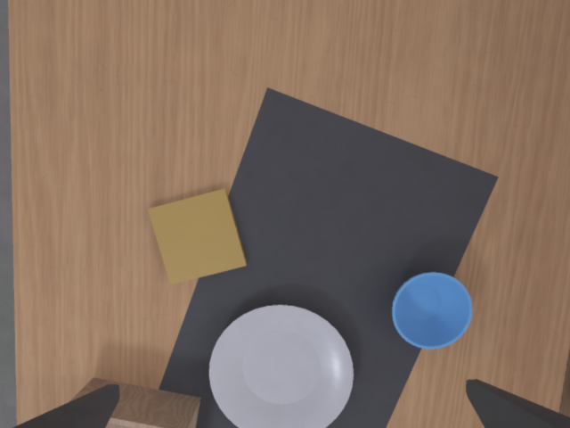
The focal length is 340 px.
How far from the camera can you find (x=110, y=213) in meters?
0.39

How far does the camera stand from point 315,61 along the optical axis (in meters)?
0.37

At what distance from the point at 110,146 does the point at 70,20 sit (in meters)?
0.14

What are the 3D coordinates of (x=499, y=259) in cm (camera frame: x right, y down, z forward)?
(24.4, 5.2, 38.9)

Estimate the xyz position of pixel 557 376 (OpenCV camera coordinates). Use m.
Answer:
(0.321, 0.192, 0.402)

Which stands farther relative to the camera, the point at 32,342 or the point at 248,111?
the point at 32,342

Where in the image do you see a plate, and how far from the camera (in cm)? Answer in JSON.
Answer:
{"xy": [280, 369], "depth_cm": 40.4}

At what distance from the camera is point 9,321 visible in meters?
1.06

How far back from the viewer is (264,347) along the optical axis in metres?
0.40

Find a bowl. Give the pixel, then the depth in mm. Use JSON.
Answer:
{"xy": [432, 310], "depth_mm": 393}

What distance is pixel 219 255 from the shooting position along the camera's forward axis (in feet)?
1.27

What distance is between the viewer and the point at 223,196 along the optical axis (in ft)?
1.25

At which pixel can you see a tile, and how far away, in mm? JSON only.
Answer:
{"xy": [198, 236], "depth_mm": 387}

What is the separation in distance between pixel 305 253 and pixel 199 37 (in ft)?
0.87

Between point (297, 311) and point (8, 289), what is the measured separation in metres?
1.09

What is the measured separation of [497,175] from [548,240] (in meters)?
0.10

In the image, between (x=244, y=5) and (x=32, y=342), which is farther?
(x=32, y=342)

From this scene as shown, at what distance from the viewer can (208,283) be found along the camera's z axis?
0.40 metres

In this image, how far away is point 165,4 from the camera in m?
0.37
